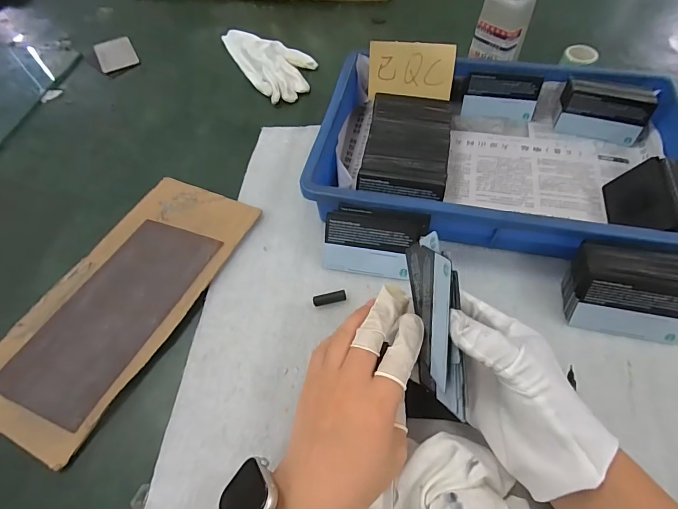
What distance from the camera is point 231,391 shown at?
32.4cm

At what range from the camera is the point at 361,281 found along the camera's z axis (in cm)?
37.5

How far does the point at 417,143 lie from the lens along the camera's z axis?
40.3 cm

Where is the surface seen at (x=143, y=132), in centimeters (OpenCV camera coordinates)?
(-25.8, -16.1, 51.4)

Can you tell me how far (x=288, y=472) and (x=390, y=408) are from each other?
7.6cm

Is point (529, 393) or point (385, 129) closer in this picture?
point (529, 393)

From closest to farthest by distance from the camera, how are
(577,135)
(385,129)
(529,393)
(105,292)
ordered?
(529,393) → (105,292) → (385,129) → (577,135)

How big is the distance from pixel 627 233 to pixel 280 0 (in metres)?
0.677

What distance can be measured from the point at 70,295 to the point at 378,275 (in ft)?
0.972

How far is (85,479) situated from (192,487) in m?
0.083

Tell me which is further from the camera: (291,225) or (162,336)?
(291,225)

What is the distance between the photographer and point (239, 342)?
0.348 metres

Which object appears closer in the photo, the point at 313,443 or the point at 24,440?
the point at 313,443

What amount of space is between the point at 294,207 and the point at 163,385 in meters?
0.212

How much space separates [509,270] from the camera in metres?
0.377

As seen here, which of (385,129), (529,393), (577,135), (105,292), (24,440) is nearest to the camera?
(529,393)

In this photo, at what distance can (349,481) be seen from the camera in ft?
0.727

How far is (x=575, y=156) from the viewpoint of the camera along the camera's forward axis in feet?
1.462

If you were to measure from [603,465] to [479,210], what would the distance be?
0.205 meters

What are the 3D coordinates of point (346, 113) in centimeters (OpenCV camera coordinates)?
(0.9, -16.8, 46.2)

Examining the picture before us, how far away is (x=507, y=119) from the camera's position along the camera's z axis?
48.6 centimetres

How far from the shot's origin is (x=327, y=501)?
22.1cm

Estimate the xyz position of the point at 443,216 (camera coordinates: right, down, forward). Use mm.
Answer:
(95, -35, 355)
